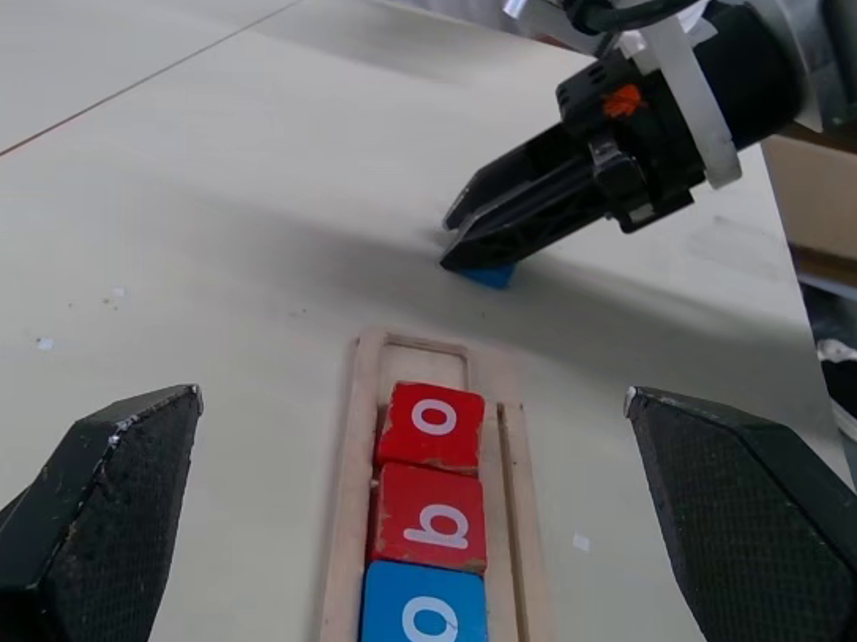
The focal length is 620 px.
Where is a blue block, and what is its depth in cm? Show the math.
Position in the image: (423, 614)
Edge pixels: (364, 621), (486, 634)
Size in pixels = sqrt((486 - 364)^2 + (634 - 621)^2) = 123 px
Physical size ≈ 3.1 cm
Distance = focal length * physical size / size in pixels = 620 * 3.1 / 123 = 15.6 cm
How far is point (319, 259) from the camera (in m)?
0.266
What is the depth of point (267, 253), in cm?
26.1
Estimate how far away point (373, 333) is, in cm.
23.6
